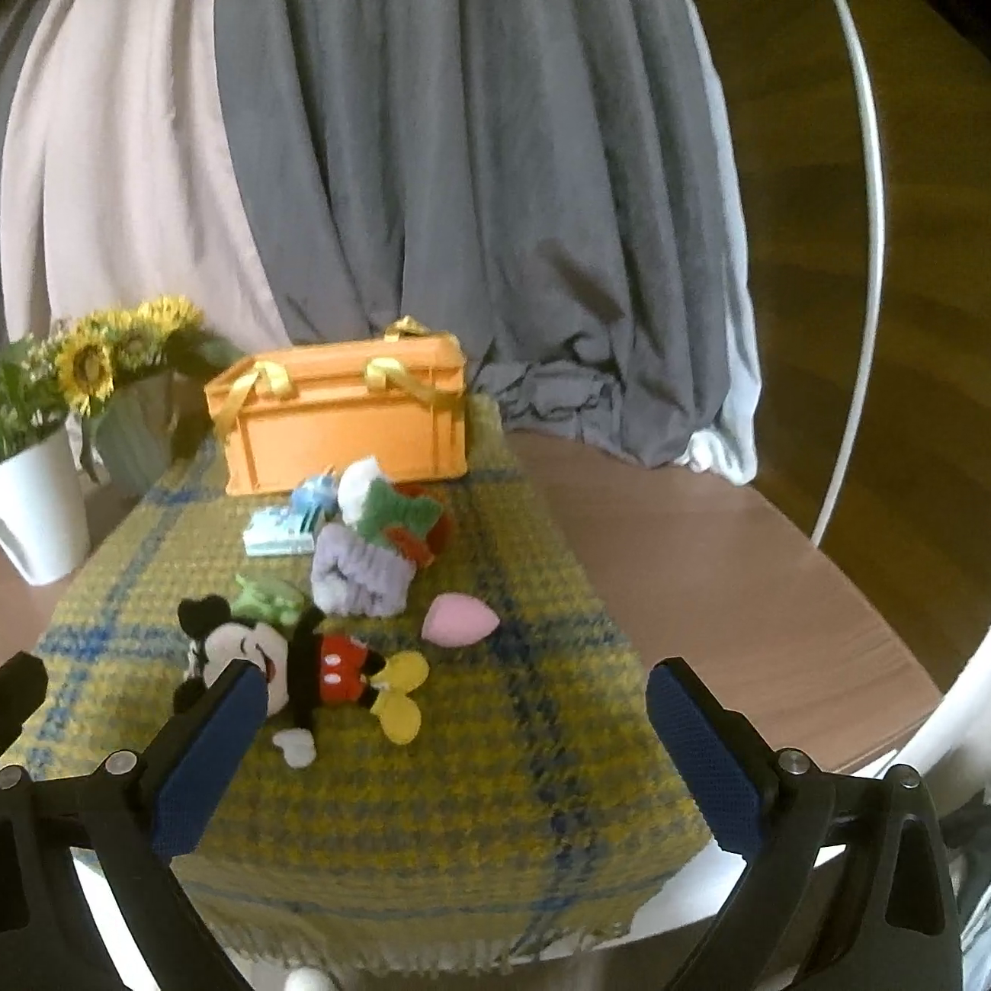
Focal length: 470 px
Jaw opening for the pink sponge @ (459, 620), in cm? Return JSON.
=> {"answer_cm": 4.7}
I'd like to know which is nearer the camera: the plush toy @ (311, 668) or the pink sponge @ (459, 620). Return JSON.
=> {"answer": "plush toy"}
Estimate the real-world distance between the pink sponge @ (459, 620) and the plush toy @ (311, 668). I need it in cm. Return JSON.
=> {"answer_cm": 10.3}
